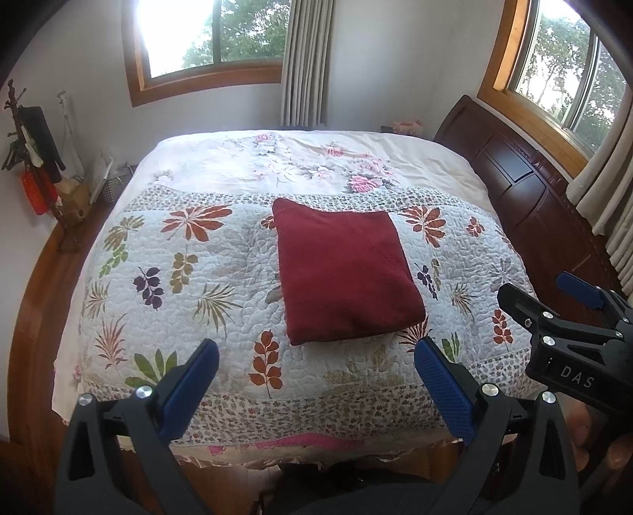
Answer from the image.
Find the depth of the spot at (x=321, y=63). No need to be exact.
131cm
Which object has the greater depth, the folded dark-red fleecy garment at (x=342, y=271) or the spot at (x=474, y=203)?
The spot at (x=474, y=203)
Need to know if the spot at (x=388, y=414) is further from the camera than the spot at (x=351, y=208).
No
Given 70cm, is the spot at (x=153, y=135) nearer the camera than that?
No
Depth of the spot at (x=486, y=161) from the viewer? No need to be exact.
109cm
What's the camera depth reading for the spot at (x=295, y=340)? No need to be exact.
36cm
